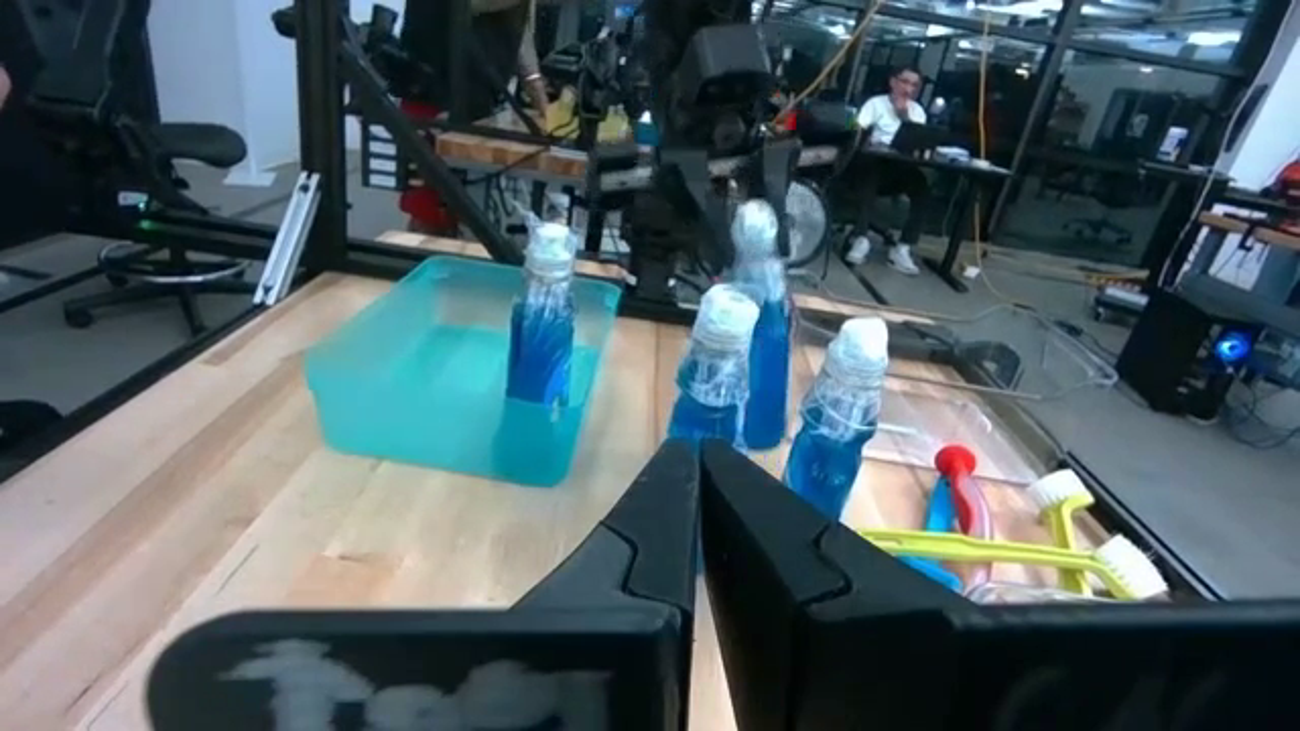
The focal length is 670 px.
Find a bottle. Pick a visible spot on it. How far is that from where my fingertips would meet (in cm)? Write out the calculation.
Where the fingertips would meet: at (712, 478), depth ≈ 10.9 cm
Bottle: at (841, 403), depth ≈ 33.3 cm
Forward = object depth - fingertip depth = 33.3 - 10.9 = 22.4 cm
Right of the fingertips ≈ 8.7 cm
Down from the fingertips ≈ 0.1 cm
Distance = √(forward² + right² + down²) = √(22.4² + 8.7² + 0.1²) = 24.0 cm
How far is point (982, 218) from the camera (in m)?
4.334
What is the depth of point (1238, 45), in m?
3.840
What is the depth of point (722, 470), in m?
0.093
